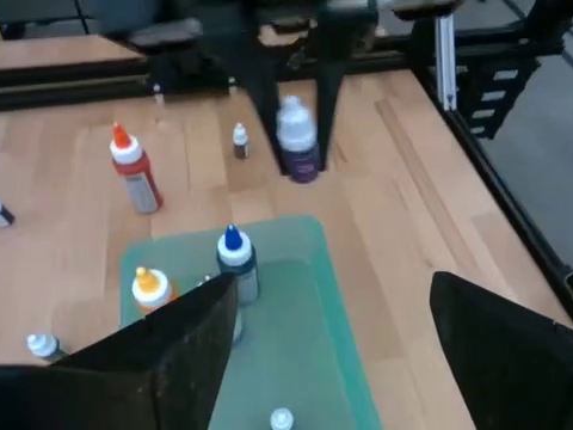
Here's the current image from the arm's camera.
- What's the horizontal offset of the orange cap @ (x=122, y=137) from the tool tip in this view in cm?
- Should be 18.7 cm left.
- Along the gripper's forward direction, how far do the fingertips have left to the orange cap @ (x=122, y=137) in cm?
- I'd say 28.3 cm.
